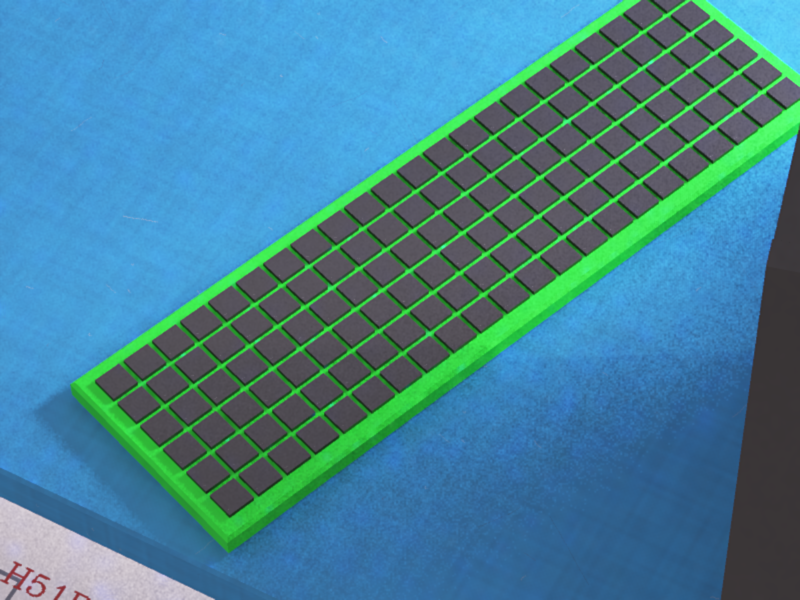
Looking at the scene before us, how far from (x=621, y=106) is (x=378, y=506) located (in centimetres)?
28.4

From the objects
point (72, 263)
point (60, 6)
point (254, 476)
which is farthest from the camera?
point (60, 6)

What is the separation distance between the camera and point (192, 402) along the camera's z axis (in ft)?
5.215

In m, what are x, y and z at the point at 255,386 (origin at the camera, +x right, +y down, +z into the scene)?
(-0.075, 0.045, 1.595)

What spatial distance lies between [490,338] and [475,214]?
80 mm

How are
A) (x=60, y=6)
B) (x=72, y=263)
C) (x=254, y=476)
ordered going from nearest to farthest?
(x=254, y=476)
(x=72, y=263)
(x=60, y=6)

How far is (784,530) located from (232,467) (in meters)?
0.387

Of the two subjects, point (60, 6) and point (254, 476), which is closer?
point (254, 476)

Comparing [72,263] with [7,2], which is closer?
[72,263]

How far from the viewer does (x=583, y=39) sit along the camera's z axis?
173.4cm

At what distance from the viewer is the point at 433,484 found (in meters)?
1.578

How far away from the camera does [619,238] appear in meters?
1.651

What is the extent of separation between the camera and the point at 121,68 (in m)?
1.746

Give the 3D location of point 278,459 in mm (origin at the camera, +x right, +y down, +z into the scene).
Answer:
(-62, 82, 1568)

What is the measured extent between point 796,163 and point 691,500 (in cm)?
44.3

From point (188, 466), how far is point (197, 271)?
136 mm

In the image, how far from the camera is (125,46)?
1755 mm

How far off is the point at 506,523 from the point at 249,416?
0.144m

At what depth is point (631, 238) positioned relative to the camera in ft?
5.418

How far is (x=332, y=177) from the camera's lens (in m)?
1.697

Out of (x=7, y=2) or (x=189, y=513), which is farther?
(x=7, y=2)

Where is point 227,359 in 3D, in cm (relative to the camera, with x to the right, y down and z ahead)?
(-9.0, 3.1, 160.8)

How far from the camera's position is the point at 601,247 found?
1.648 m
